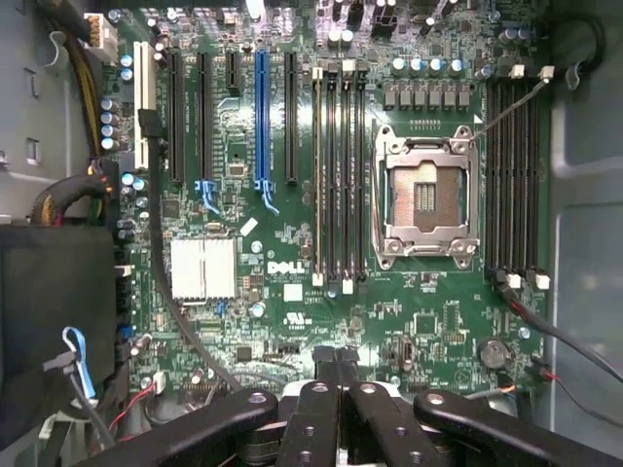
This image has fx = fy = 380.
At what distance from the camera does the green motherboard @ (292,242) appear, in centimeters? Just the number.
27.8
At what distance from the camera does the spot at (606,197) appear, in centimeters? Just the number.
22.8
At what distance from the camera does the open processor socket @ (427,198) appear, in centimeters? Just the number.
27.5
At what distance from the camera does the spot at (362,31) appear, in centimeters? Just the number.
27.3
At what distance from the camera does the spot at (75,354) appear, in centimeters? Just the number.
18.2
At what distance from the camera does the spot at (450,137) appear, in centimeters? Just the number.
27.4
